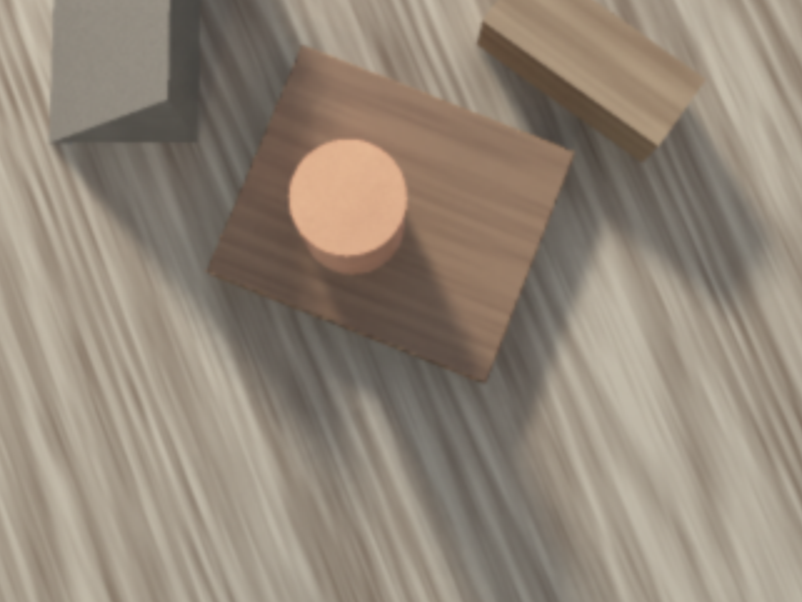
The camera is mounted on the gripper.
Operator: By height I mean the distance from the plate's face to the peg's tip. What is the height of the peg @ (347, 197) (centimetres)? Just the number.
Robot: 5.7
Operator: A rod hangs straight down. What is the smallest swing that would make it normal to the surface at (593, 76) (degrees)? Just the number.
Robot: 1
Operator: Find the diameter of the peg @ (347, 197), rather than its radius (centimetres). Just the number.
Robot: 3.2
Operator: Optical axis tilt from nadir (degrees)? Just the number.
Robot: 4
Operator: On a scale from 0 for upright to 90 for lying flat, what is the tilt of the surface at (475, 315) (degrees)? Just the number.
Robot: 90
